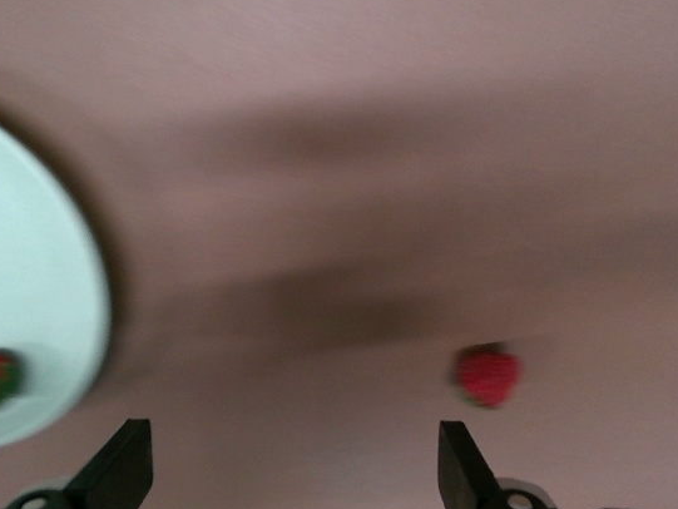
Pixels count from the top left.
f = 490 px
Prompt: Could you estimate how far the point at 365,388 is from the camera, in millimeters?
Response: 293 millimeters

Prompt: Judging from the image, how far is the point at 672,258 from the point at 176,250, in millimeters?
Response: 274 millimeters

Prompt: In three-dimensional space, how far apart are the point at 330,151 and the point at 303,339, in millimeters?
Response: 107 millimeters

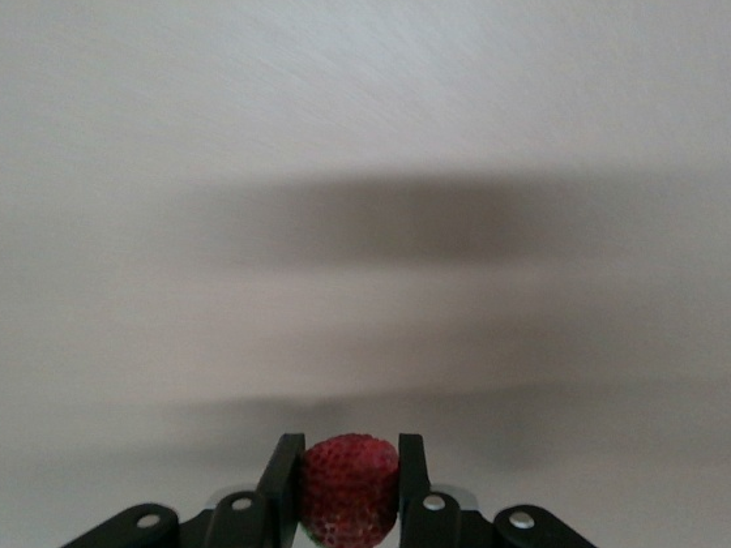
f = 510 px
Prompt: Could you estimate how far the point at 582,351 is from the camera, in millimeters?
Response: 167 millimeters

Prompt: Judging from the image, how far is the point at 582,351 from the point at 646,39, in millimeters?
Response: 97 millimeters

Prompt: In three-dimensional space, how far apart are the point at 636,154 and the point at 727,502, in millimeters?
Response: 132 millimeters

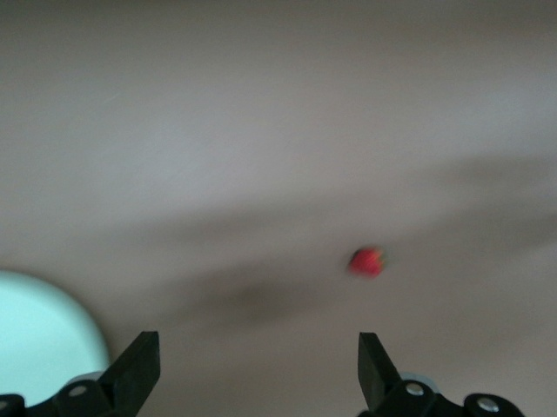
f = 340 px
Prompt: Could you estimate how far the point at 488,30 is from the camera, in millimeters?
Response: 393 millimeters

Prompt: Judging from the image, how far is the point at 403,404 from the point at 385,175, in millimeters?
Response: 310 millimeters

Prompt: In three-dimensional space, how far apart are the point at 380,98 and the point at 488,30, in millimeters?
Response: 162 millimeters

